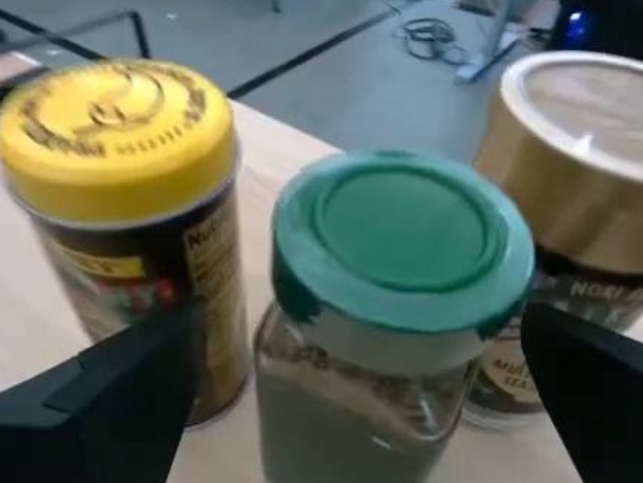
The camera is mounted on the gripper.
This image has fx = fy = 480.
Suppose the yellow-capped jar at 122,221 gets towed away from the green-lidded jar at 387,295. Which side of the yellow-capped jar at 122,221 is at the back, right or left?
Right.
After turning the image a quarter turn clockwise, would the tan jar at 615,208 sit below or above the yellow-capped jar at 122,221?
Below.
To swap the places of the green-lidded jar at 387,295 and the tan jar at 615,208, which way in the image must the tan jar at 615,208 move, right or left?
Left.
